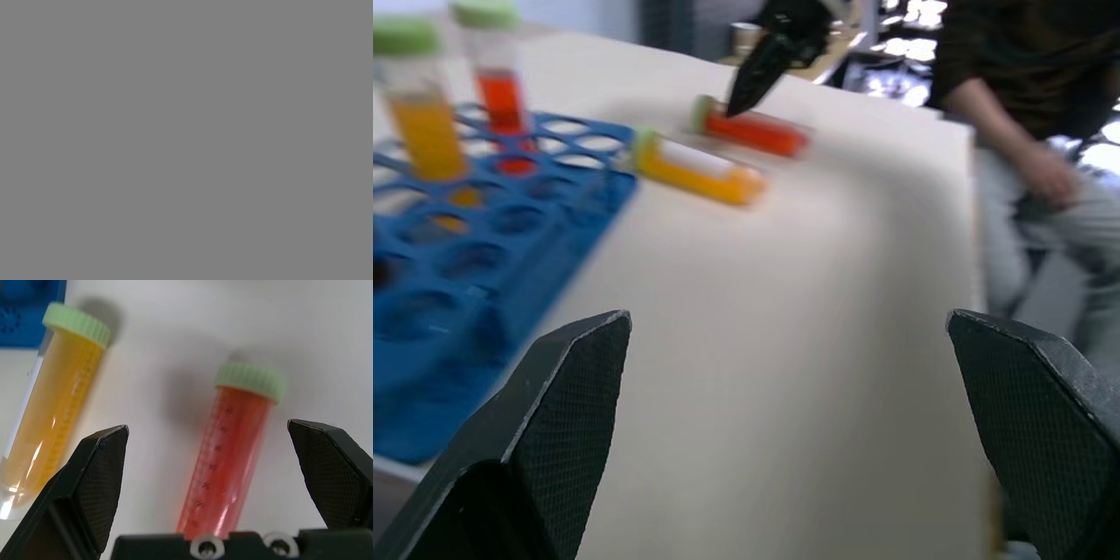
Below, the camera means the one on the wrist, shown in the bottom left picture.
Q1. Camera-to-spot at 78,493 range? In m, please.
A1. 0.062

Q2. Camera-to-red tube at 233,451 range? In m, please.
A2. 0.120

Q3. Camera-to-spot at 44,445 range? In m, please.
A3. 0.136

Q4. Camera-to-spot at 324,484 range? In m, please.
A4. 0.078

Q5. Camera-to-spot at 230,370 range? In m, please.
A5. 0.120

